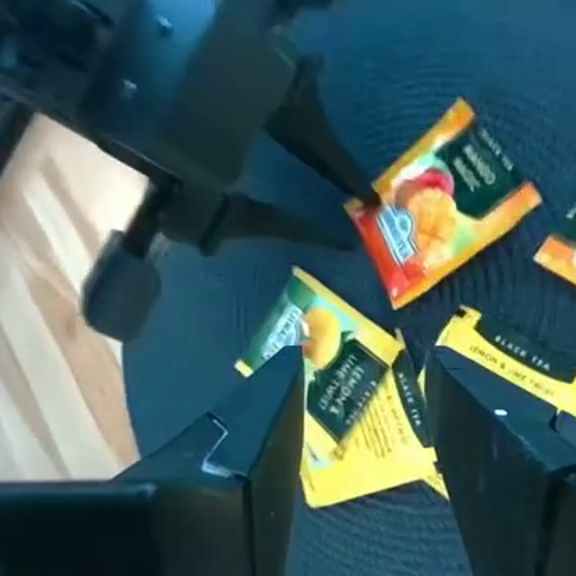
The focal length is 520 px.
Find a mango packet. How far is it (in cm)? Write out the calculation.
Location: (458, 194)
Edge pixels: (371, 255), (503, 148)
Apparent size = √((503 - 371)² + (255 - 148)²) = 170 px
Actual size ≈ 7.5 cm
Depth = focal length × actual size / apparent size = 520 × 7.5 / 170 = 22.9 cm
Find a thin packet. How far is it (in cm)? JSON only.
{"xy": [351, 351], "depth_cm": 24.9}
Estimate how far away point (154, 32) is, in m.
0.153
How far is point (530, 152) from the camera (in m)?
0.219
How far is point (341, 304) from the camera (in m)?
0.256
